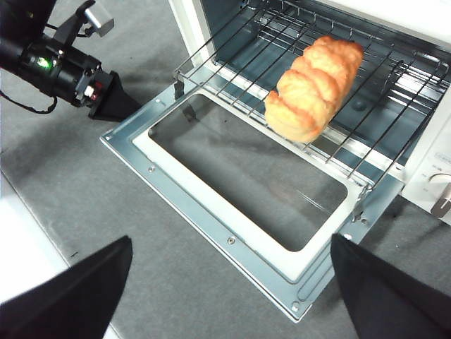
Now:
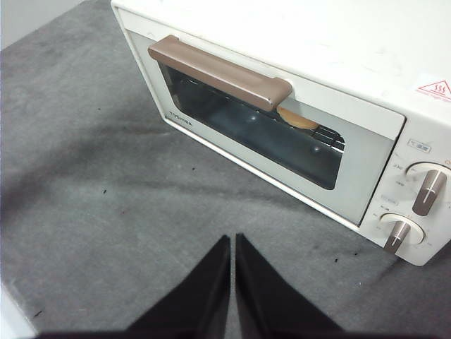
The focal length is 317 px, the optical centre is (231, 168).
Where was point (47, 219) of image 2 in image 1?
[82, 166]
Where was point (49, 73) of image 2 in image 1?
hidden
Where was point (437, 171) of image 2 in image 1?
out of view
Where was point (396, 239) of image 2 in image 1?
[447, 201]
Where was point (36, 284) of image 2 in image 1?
[73, 227]
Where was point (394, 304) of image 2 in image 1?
[432, 269]
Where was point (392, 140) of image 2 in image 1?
out of view
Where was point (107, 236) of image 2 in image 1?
[139, 185]
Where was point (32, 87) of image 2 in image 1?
hidden
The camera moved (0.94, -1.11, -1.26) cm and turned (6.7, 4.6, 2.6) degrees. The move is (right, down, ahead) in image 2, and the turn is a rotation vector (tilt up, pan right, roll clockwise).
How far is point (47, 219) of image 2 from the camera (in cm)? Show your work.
Same point in image 1: (82, 166)
Lens distortion: small
Corrected for the turn = (82, 166) rotated by (-6.7, -4.6, -2.6) degrees = (49, 212)
Shift in y = 212 - 219 = -7 px, too small to triangulate
Depth by eye ≈ 42.8 cm
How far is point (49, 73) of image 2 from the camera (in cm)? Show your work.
Same point in image 1: hidden, so can't triangulate
Depth by eye ≈ 62.7 cm
